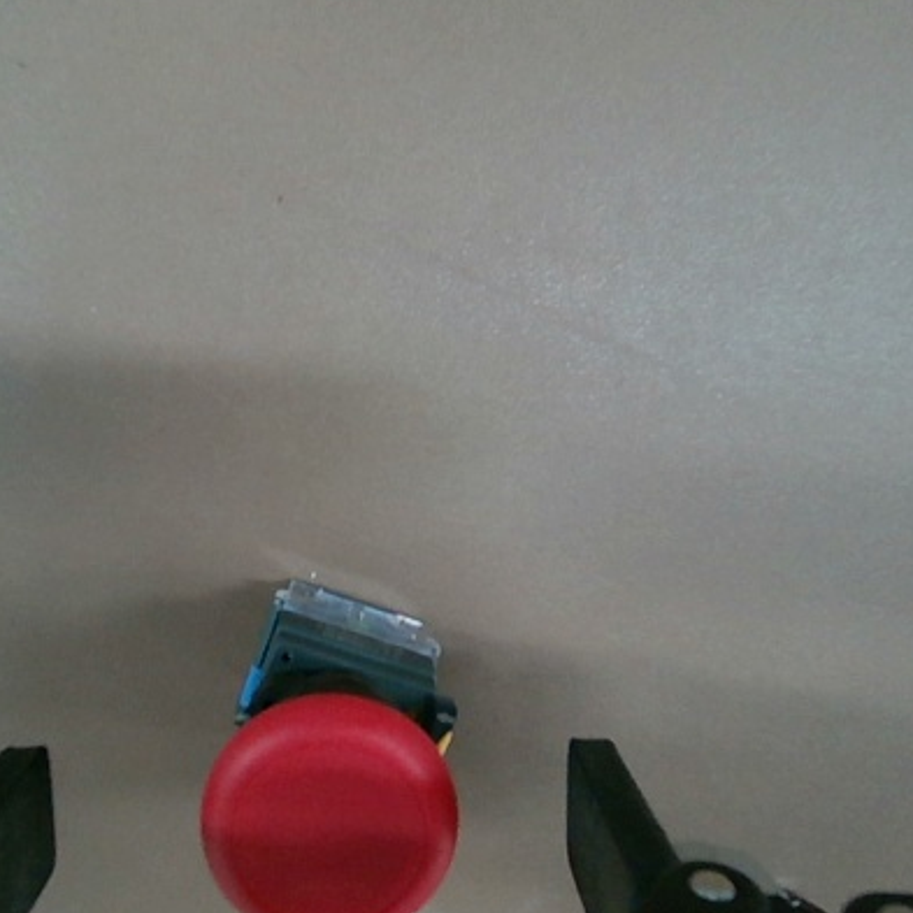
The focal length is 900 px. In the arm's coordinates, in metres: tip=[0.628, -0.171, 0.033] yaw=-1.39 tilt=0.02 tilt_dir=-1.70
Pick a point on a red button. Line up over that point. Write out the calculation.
Red button: at (328, 800)
Going straight down, the gripper lands at: (313, 766)
Offset right in the picture ≈ 0.004 m
Offset up in the picture ≈ 0.010 m, ignoring height (the point only appears below the landing spot because of the viewpoint)
Picture right, in the arm's axes = (cos(yaw), sin(yaw)) = (cos(-1.39), sin(-1.39)) = (0.180, -0.984)
Picture up, in the arm's axes = (-sin(yaw), cos(yaw)) = (0.984, 0.180)
Move = offset right · picture right + offset up · picture up = 0.004 · (0.180, -0.984) + 0.010 · (0.984, 0.180) = (0.011, -0.002) m
New position = tip + move = (0.628, -0.171) + (0.011, -0.002) = (0.639, -0.173) m
Length of the move = √(0.011² + (-0.002)²) = 0.011 m
Lined up to begin with (within 0.02 m)? 0.011 < 0.02, so yes
